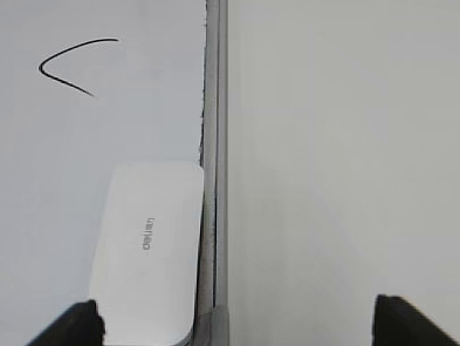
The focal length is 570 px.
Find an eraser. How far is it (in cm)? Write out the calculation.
Position in the image: (148, 256)
Opposite edges: (96, 251), (196, 259)
Apparent size = √((196 - 96)² + (259 - 251)²) = 100 px
Physical size ≈ 6.2 cm
Distance = focal length · physical size / apparent size = 570 · 6.2 / 100 = 35.3 cm
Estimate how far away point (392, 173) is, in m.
0.417
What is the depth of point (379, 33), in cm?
50.7
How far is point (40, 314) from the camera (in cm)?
34.6
